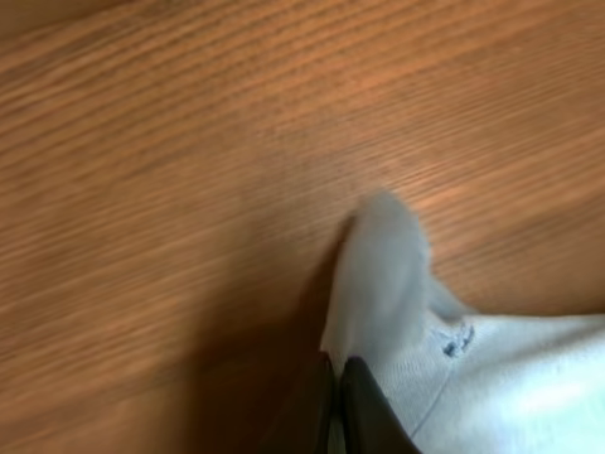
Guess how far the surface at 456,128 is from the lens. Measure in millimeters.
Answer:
183 millimeters
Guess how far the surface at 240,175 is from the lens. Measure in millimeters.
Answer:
187 millimeters
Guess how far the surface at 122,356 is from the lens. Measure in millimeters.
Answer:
179 millimeters
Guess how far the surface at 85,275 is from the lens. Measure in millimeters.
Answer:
186 millimeters
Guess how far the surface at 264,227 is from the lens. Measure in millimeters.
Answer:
183 millimeters
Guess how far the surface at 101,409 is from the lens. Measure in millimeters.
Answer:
177 millimeters
